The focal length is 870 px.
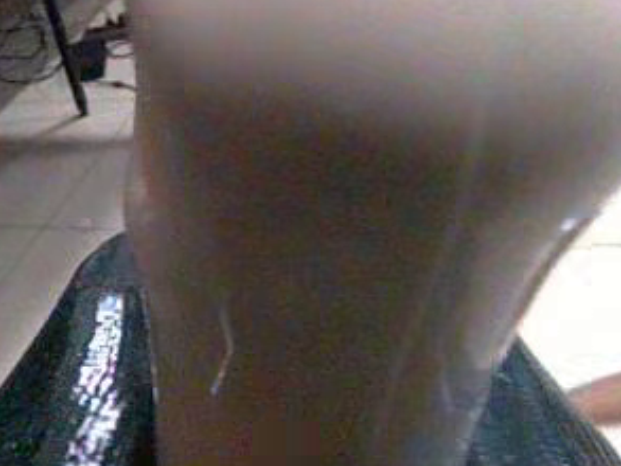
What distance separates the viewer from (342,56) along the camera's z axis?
0.171 ft

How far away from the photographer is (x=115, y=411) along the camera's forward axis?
60 mm

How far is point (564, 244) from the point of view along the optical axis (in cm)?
6.4

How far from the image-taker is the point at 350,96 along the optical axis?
0.05m

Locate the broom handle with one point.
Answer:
(397,162)

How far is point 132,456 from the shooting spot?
58 mm

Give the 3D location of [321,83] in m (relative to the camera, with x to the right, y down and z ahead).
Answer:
(0.001, -0.009, 0.053)

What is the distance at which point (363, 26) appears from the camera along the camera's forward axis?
0.05 m

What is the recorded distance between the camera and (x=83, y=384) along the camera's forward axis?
62 mm

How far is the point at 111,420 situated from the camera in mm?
59
